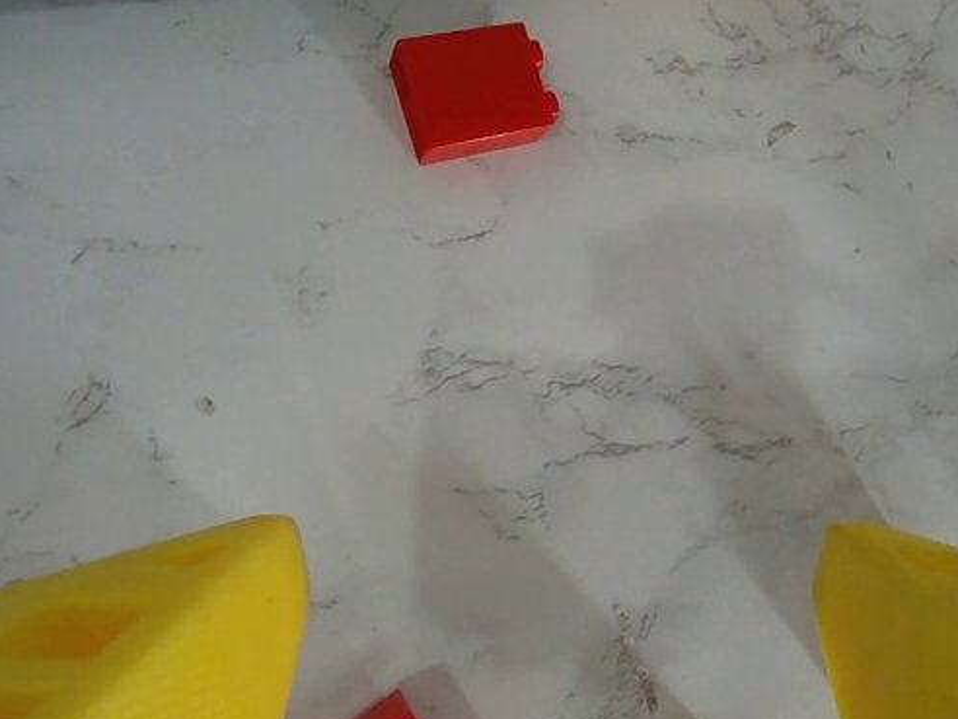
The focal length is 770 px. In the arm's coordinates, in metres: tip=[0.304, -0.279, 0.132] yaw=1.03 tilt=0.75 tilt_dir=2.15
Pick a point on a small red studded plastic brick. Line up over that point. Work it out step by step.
Small red studded plastic brick: pixel (472, 92)
Going straight down, the gripper lands at: (396, 492)
Error right in the picture ≈ 0.014 m
Error up in the picture ≈ 0.110 m
Picture right, in the arm's axes = (cos(yaw), sin(yaw)) = (cos(1.03), sin(1.03)) = (0.515, 0.857)
Picture up, in the arm's axes = (-sin(yaw), cos(yaw)) = (-0.857, 0.515)
Move = error right · picture right + error up · picture up = 0.014 · (0.515, 0.857) + 0.110 · (-0.857, 0.515) = (-0.087, 0.069) m
Goal = tip + move = (0.304, -0.279) + (-0.087, 0.069) = (0.217, -0.210) m
Length of the move = √((-0.087)² + 0.069²) = 0.111 m
Lined up before the move (within 0.02 m)? 0.111 ≥ 0.02, so no
